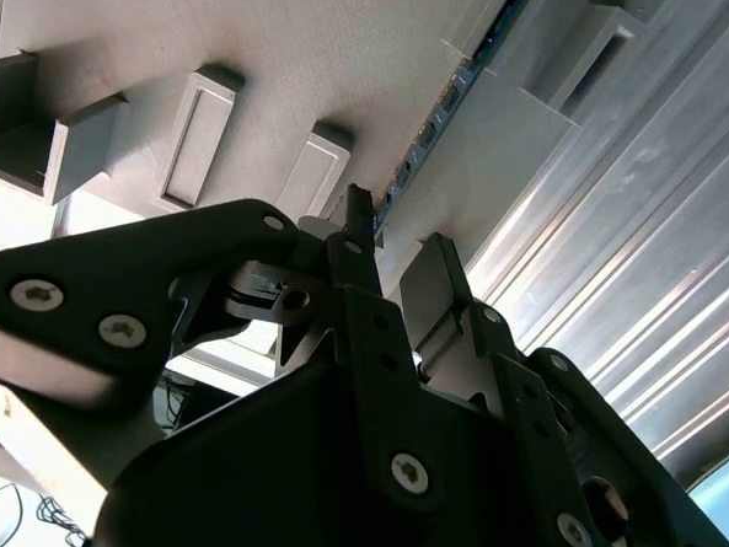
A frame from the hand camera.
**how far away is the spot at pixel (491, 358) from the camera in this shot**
around 0.106 metres

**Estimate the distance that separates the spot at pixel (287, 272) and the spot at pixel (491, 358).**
around 0.049 metres

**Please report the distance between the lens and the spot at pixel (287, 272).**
around 0.111 metres

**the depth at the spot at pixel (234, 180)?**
around 0.206 metres

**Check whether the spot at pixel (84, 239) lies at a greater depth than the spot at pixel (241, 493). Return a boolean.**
true

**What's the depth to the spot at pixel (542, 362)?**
around 0.122 metres

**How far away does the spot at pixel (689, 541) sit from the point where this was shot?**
around 0.084 metres

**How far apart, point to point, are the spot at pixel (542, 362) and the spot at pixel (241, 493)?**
around 0.086 metres

